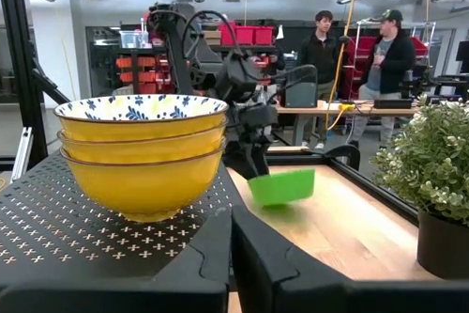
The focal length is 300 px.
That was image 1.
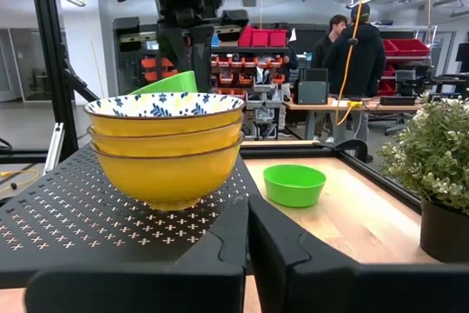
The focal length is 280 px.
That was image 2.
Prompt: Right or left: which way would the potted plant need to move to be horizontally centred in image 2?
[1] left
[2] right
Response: 1

